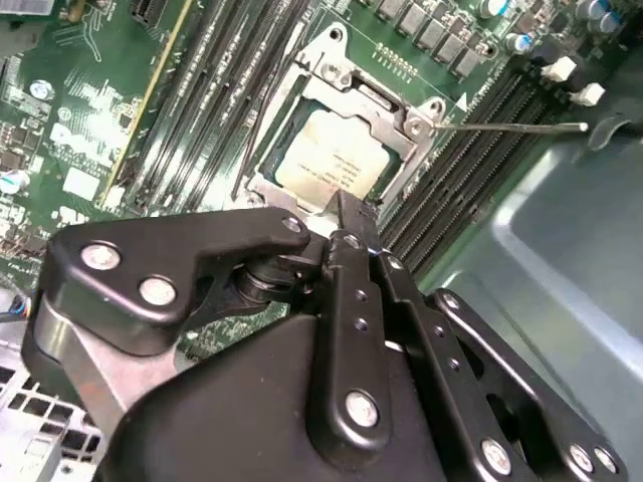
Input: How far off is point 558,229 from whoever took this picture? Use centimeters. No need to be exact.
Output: 18
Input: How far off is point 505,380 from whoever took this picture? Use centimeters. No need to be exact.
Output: 10
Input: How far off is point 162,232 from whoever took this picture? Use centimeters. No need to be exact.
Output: 8
